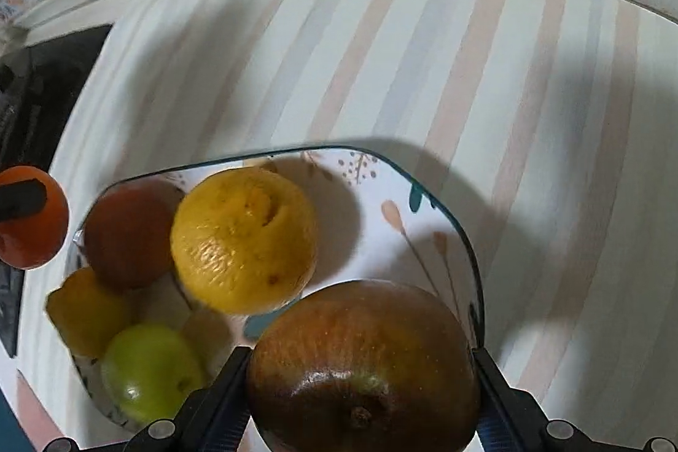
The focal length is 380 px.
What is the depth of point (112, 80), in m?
0.269
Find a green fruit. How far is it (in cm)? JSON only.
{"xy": [151, 369], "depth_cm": 15.5}
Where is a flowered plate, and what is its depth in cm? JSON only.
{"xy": [380, 228], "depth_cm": 16.6}
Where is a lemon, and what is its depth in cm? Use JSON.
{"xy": [244, 233], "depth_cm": 12.9}
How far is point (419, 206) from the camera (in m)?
0.148
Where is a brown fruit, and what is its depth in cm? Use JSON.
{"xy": [360, 382], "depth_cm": 8.3}
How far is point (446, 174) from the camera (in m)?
0.172
